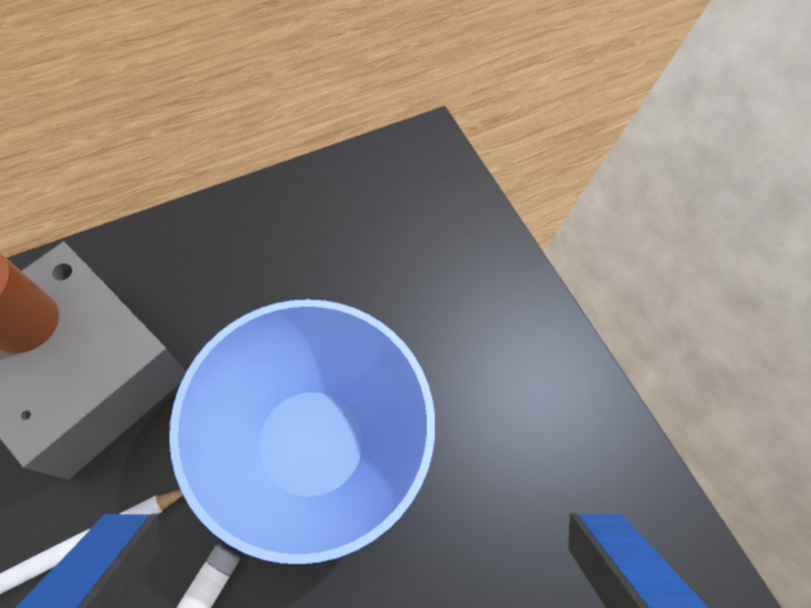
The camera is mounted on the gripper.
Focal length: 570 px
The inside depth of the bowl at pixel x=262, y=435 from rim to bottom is 6.6 centimeters.
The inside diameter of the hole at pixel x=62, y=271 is 1.1 centimeters.
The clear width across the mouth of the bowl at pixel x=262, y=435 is 12.7 centimeters.
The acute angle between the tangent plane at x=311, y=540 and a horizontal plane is 68 degrees.
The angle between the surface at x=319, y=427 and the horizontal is 0 degrees.
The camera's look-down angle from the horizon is 65 degrees.
